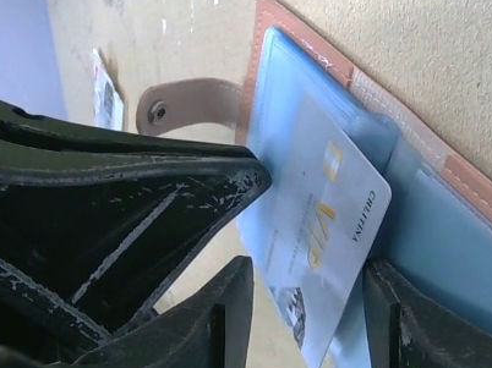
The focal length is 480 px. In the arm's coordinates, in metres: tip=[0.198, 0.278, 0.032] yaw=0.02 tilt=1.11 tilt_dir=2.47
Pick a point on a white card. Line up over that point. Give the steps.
White card: pixel (332, 193)
Spot straight below the gripper: (324, 262)
Gap right in the picture ~ 0.004 m
Gap up in the picture ~ 0.023 m
Picture right, in the arm's axes = (cos(yaw), sin(yaw)) = (cos(0.02), sin(0.02)) = (1.000, 0.020)
Picture up, in the arm's axes = (-sin(yaw), cos(yaw)) = (-0.020, 1.000)
Move = gap right * picture right + gap up * picture up = 0.004 * (1.000, 0.020) + 0.023 * (-0.020, 1.000) = (0.004, 0.023) m
Target = tip + move = (0.198, 0.278) + (0.004, 0.023) = (0.202, 0.301) m
Distance to move = sqrt(0.004**2 + 0.023**2) = 0.023 m
Lined up to begin with (within 0.02 m)? 0.023 >= 0.02, so no
